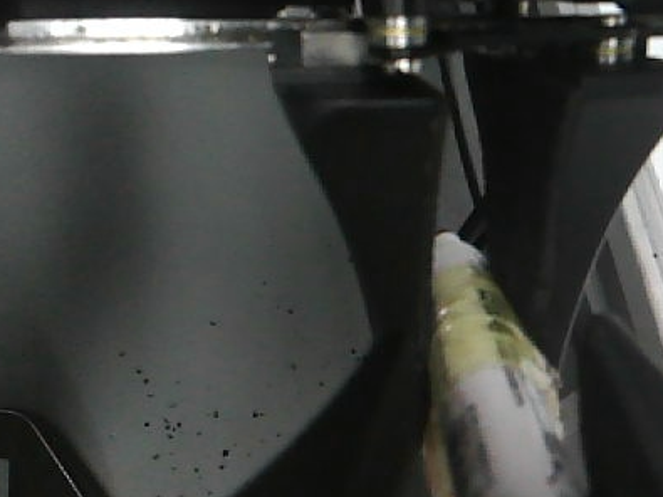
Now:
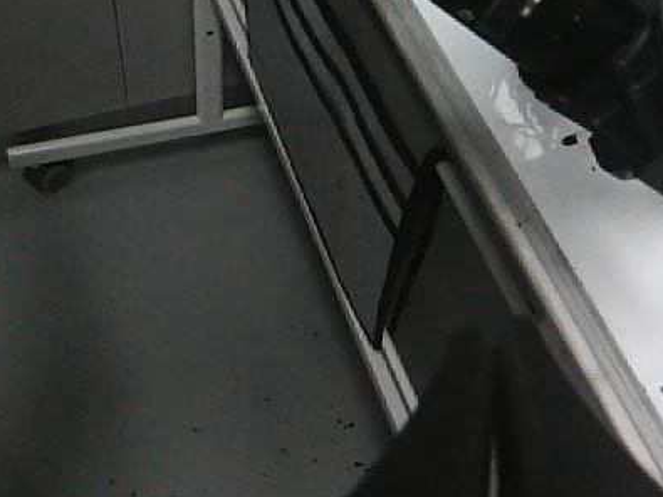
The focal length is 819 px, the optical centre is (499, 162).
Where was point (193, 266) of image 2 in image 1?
[246, 161]
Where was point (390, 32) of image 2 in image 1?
hidden
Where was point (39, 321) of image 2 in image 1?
[87, 177]
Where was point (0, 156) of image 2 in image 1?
hidden
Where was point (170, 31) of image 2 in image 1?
out of view
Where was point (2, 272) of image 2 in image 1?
[62, 120]
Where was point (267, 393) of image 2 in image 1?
[290, 306]
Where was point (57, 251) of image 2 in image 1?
[119, 112]
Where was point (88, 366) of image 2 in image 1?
[124, 234]
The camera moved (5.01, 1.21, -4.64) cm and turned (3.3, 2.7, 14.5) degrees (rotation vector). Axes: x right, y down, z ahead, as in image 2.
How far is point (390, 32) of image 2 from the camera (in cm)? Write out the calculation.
Match in image 1: hidden, so can't triangulate
Depth by eye ≈ 44.9 cm
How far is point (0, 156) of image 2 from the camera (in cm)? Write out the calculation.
Match in image 1: hidden, so can't triangulate
Depth by eye ≈ 125.0 cm
